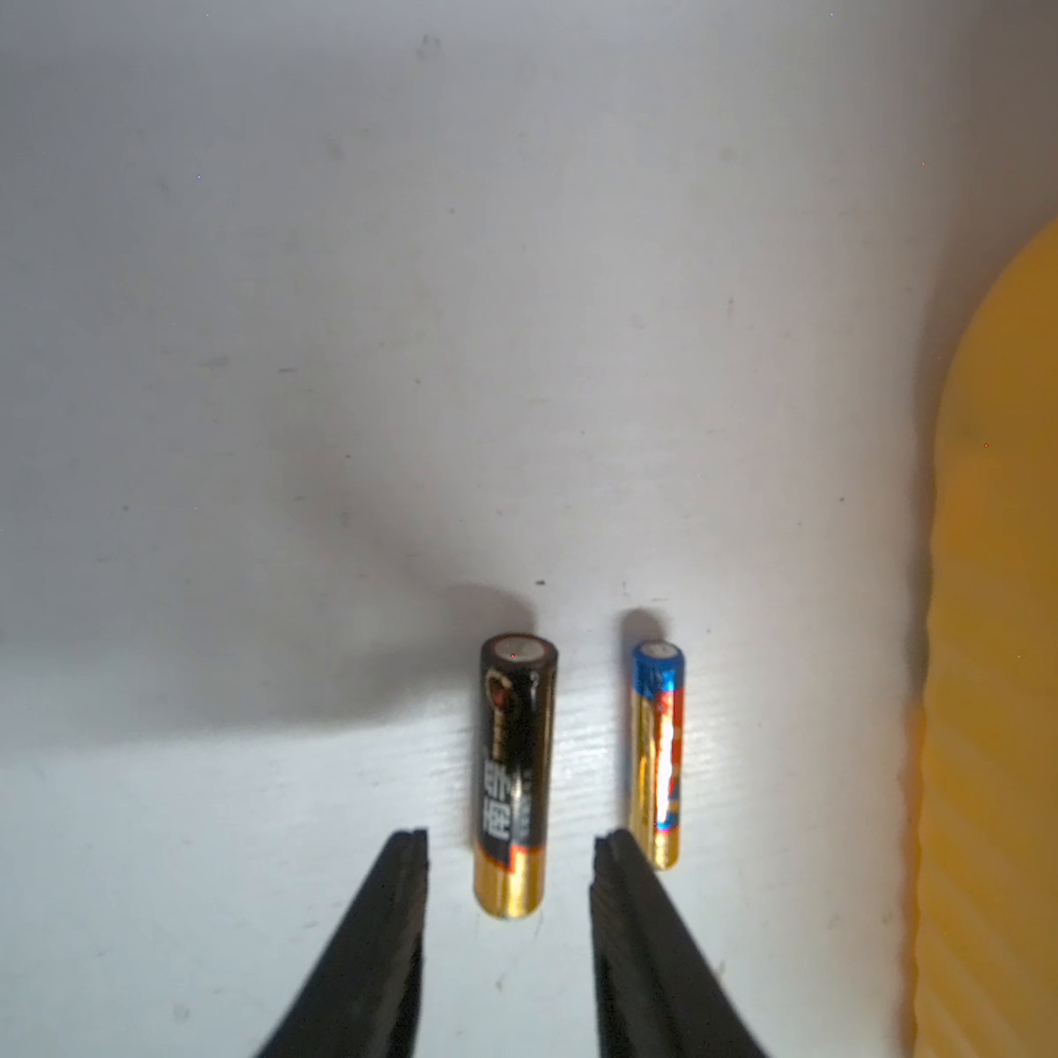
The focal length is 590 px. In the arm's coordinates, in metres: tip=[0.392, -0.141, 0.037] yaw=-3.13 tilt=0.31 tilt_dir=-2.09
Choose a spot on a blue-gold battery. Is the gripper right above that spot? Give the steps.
Blue-gold battery: at (660, 666)
Where the gripper would land: (506, 807)
Gap right in the image ≈ 0.029 m
Gap up in the image ≈ 0.022 m
Image right, in the arm's axes = (cos(yaw), sin(yaw)) = (cos(-3.13), sin(-3.13)) = (-1.000, -0.012)
Image up, in the arm's axes = (-sin(yaw), cos(yaw)) = (0.012, -1.000)
Move = gap right × image right + gap up × image up = 0.029 × (-1.000, -0.012) + 0.022 × (0.012, -1.000) = (-0.029, -0.022) m
New position = tip + move = (0.392, -0.141) + (-0.029, -0.022) = (0.363, -0.163) m
Length of the move = √((-0.029)² + (-0.022)²) = 0.036 m
Lined up (within 0.02 m)? 0.036 ≥ 0.02, so no
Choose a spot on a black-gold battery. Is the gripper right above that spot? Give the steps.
Black-gold battery: at (519, 659)
Where the gripper would land: (506, 807)
Gap right in the image ≈ 0.003 m
Gap up in the image ≈ 0.026 m
Image right, in the arm's axes = (cos(yaw), sin(yaw)) = (cos(-3.13), sin(-3.13)) = (-1.000, -0.012)
Image up, in the arm's axes = (-sin(yaw), cos(yaw)) = (0.012, -1.000)
Move = gap right × image right + gap up × image up = 0.003 × (-1.000, -0.012) + 0.026 × (0.012, -1.000) = (-0.003, -0.026) m
New position = tip + move = (0.392, -0.141) + (-0.003, -0.026) = (0.389, -0.167) m
Length of the move = √((-0.003)² + (-0.026)²) = 0.026 m
Lined up (within 0.02 m)? 0.026 ≥ 0.02, so no
